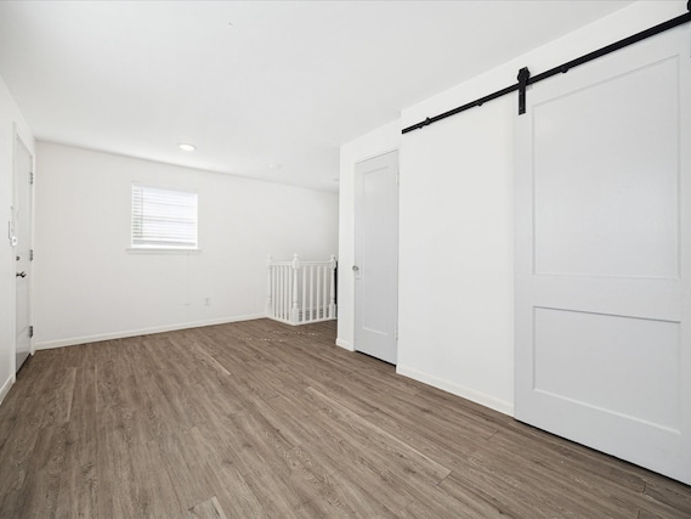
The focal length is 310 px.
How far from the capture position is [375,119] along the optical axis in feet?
9.95

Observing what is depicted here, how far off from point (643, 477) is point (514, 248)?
132 cm

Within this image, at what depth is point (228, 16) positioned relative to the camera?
173 centimetres

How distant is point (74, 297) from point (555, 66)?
5.29 meters

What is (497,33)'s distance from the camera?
1820 mm

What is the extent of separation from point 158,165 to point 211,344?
268 centimetres

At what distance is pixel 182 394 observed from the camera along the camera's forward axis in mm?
2451

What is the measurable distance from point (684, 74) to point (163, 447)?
3304mm

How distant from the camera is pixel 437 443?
1780 millimetres

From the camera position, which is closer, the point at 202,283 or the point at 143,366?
the point at 143,366

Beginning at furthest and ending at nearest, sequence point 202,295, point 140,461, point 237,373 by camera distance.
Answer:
1. point 202,295
2. point 237,373
3. point 140,461

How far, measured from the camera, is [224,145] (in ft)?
12.4

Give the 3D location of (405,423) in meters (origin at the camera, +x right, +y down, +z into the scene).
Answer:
(0.39, 1.07, 2.00)

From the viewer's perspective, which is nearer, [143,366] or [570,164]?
[570,164]

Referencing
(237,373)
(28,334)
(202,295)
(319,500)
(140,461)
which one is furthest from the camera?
(202,295)

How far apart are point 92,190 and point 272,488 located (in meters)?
4.26

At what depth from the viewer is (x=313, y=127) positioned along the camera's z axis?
3.22 meters

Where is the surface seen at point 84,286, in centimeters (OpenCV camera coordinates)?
(-324, 33, 393)

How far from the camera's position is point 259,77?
233 cm

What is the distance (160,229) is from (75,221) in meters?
0.91

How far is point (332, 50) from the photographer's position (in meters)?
2.02

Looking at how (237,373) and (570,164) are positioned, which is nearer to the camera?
(570,164)

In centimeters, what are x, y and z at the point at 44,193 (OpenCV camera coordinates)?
(-350, -76, 369)
